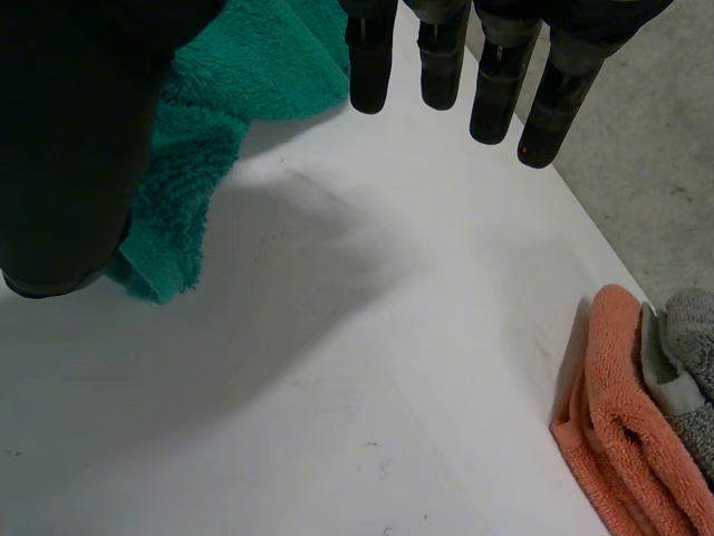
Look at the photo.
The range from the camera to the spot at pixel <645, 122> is 57.0 cm.
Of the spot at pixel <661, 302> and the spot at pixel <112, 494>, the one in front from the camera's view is the spot at pixel <112, 494>.
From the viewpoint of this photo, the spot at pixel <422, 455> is 20.9 cm away.
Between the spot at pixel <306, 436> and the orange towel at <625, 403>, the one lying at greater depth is the orange towel at <625, 403>.
